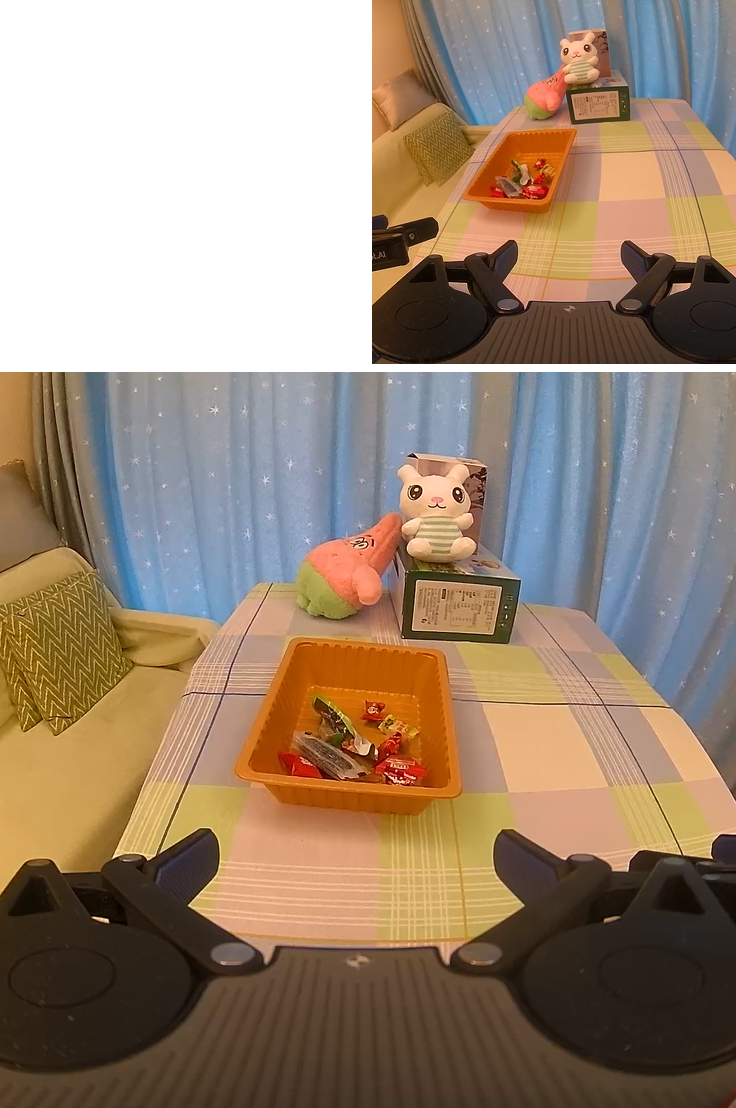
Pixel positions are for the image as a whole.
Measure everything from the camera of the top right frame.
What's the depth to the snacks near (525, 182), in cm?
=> 49.9 centimetres
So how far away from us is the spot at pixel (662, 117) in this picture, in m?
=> 0.650 metres
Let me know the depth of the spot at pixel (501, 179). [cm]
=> 51.0 centimetres
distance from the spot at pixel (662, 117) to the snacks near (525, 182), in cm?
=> 52.6 centimetres
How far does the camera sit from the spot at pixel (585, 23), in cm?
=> 76.2 centimetres
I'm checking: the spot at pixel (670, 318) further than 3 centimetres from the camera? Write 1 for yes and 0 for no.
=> 1
